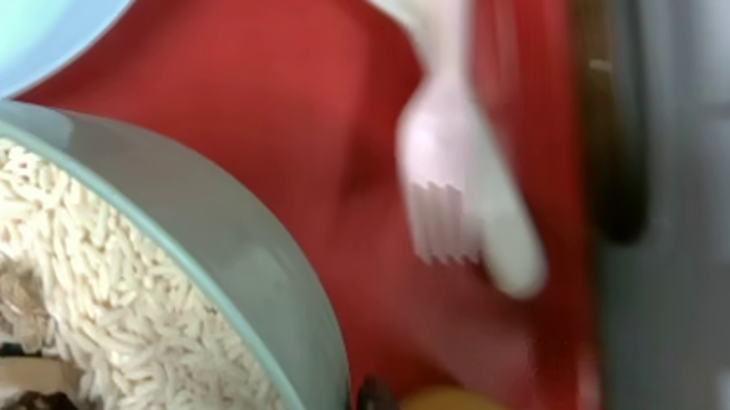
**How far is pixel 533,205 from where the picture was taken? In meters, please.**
Around 0.215 m.

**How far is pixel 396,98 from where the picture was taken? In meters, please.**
Around 0.195 m.

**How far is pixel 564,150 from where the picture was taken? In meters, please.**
Around 0.208 m.

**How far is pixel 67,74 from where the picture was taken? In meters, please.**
Around 0.160 m.

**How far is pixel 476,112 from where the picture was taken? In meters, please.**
Around 0.196 m.

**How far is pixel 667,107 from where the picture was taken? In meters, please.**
Around 0.190 m.

